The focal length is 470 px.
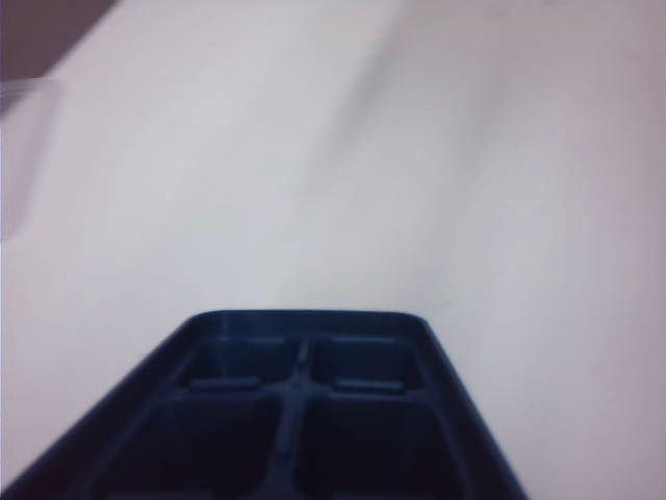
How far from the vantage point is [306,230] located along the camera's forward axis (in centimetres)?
23.4

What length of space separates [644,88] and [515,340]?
0.682ft

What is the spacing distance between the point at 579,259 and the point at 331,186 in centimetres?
12.7

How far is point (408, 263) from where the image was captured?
22.5 centimetres

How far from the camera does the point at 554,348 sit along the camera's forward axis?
7.97 inches

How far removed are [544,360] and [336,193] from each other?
0.126m

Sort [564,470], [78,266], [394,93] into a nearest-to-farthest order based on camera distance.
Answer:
1. [564,470]
2. [78,266]
3. [394,93]

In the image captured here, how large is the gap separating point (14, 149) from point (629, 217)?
0.334m

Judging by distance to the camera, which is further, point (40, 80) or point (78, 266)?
point (40, 80)

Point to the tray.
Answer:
(303, 418)

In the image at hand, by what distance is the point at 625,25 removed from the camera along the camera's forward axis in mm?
337

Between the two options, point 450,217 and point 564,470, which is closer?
point 564,470

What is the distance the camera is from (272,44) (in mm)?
320

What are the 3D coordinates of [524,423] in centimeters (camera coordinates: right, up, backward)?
(7.1, -6.7, -18.5)

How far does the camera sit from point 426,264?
225mm

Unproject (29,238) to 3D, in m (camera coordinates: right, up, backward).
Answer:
(-0.153, 0.006, -0.232)

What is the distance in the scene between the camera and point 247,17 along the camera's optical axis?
338mm

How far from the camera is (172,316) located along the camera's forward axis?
0.209 metres
